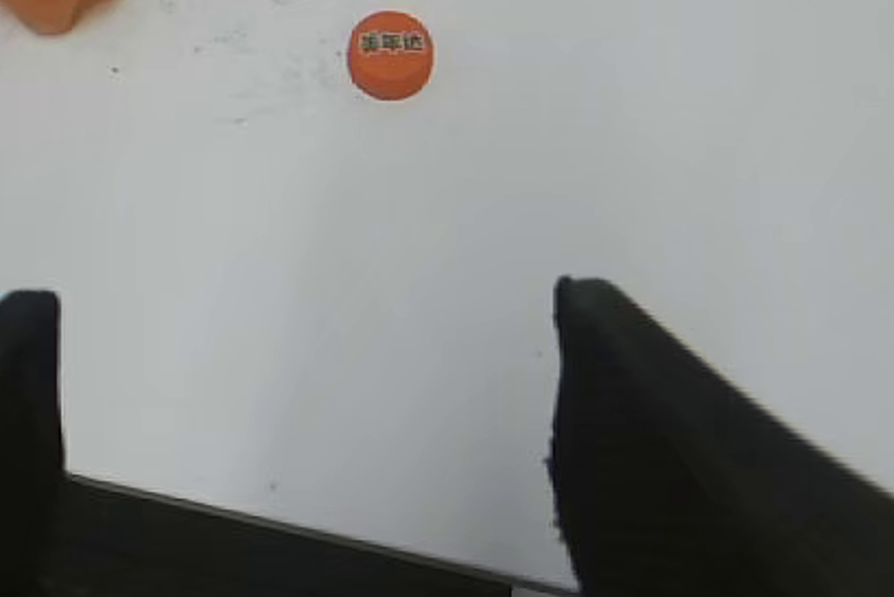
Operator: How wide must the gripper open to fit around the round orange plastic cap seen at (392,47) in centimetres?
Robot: about 2.8 cm
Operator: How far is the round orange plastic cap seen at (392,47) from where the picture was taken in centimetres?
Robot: about 35.6 cm
